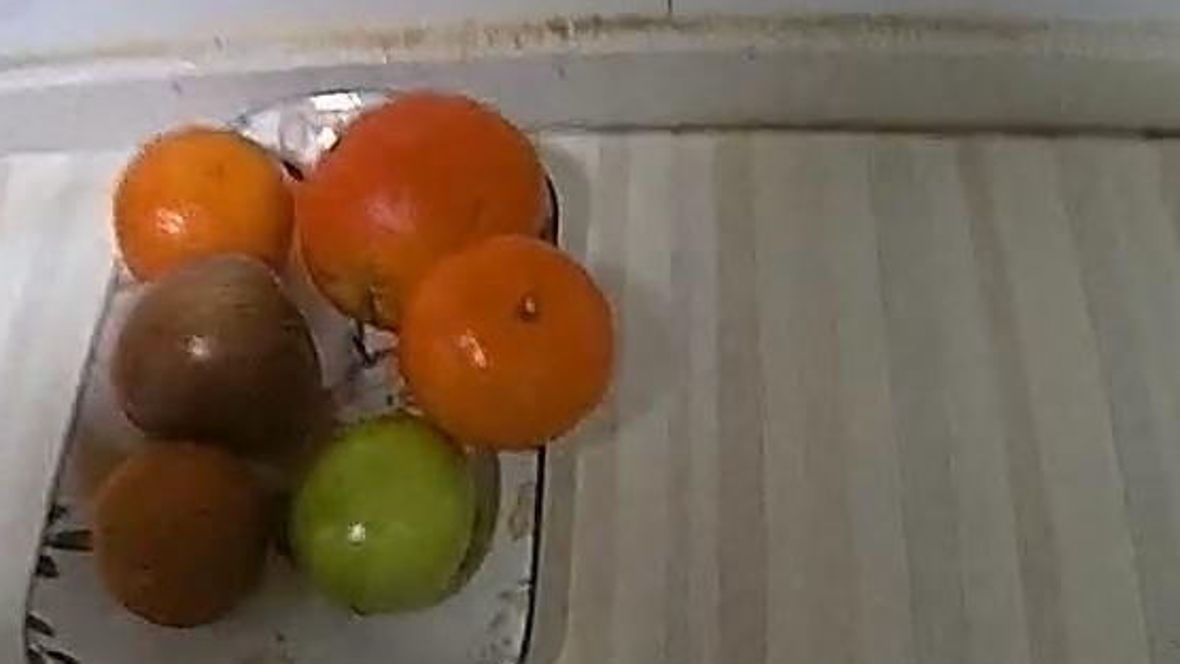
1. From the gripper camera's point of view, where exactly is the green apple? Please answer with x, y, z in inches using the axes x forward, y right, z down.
(14.1, -1.9, 1.6)
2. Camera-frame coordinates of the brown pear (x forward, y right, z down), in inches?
(15.0, -4.1, -0.1)
